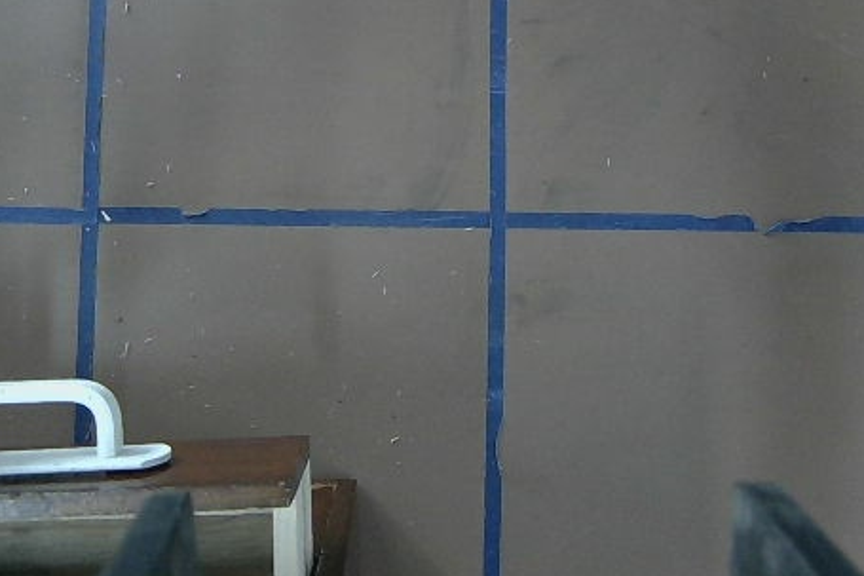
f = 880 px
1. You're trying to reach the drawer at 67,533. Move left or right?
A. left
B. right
A
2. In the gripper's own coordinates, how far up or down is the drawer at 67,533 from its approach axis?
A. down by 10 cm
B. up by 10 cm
A
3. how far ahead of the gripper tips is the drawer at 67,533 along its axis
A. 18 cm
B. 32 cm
A
